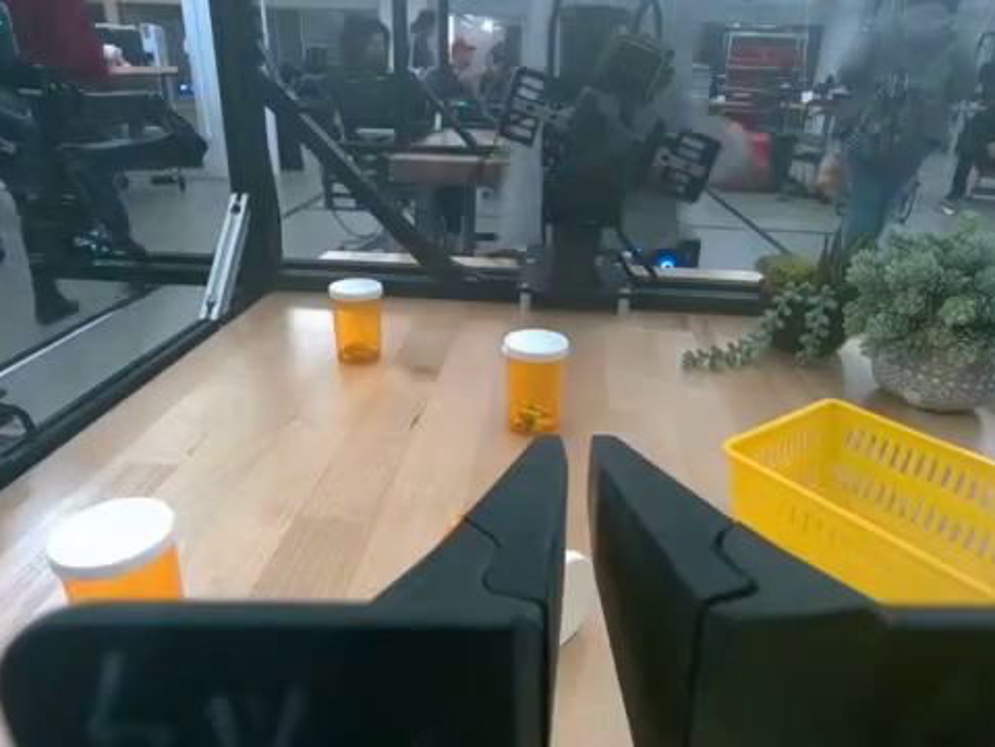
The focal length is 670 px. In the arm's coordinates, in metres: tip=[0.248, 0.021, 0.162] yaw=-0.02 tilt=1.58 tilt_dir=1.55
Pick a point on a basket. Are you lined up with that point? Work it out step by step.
Basket: at (927, 526)
Going straight down, the gripper lands: below the picture
Offset right in the picture ≈ 0.231 m
Offset up in the picture ≈ 0.229 m
Picture right, in the arm's axes = (cos(yaw), sin(yaw)) = (cos(-0.02), sin(-0.02)) = (1.000, -0.020)
Picture up, in the arm's axes = (-sin(yaw), cos(yaw)) = (0.020, 1.000)
Move = offset right · picture right + offset up · picture up = 0.231 · (1.000, -0.020) + 0.229 · (0.020, 1.000) = (0.236, 0.224) m
New position = tip + move = (0.248, 0.021) + (0.236, 0.224) = (0.484, 0.245) m
Distance to move = √(0.236² + 0.224²) = 0.325 m
Lined up (within 0.02 m)? 0.325 ≥ 0.02, so no
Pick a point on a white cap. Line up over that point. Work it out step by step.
White cap: at (106, 540)
Going straight down, the gripper lands: below the picture
Offset right in the picture ≈ -0.160 m
Offset up in the picture ≈ 0.120 m
Picture right, in the arm's axes = (cos(yaw), sin(yaw)) = (cos(-0.02), sin(-0.02)) = (1.000, -0.020)
Picture up, in the arm's axes = (-sin(yaw), cos(yaw)) = (0.020, 1.000)
Move = offset right · picture right + offset up · picture up = -0.160 · (1.000, -0.020) + 0.120 · (0.020, 1.000) = (-0.158, 0.123) m
New position = tip + move = (0.248, 0.021) + (-0.158, 0.123) = (0.090, 0.144) m
Distance to move = √((-0.158)² + 0.123²) = 0.200 m
Lined up before the move (within 0.02 m)? 0.200 ≥ 0.02, so no
